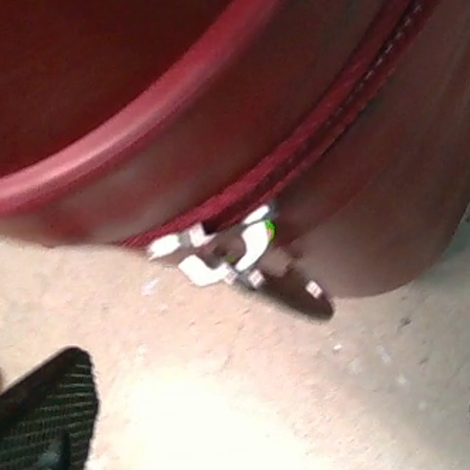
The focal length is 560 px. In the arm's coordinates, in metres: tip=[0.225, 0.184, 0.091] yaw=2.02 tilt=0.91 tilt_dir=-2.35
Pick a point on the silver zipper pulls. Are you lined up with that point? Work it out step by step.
Silver zipper pulls: pixel (225, 254)
Going straight down, the gripper lands at: (399, 382)
Gap right in the picture ~ 0.008 m, after correcting for the viewing angle (in raw pixels, the point is left of the landing spot)
Gap up in the picture ~ 0.013 m
Picture right, in the arm's axes = (cos(yaw), sin(yaw)) = (cos(2.02), sin(2.02)) = (-0.434, 0.901)
Picture up, in the arm's axes = (-sin(yaw), cos(yaw)) = (-0.901, -0.434)
Move = gap right * picture right + gap up * picture up = 0.008 * (-0.434, 0.901) + 0.013 * (-0.901, -0.434) = (-0.015, 0.002) m
Target = tip + move = (0.225, 0.184) + (-0.015, 0.002) = (0.210, 0.186) m
Length of the move = sqrt((-0.015)**2 + 0.002**2) = 0.015 m
Lined up (within 0.02 m)? 0.015 < 0.02, so yes
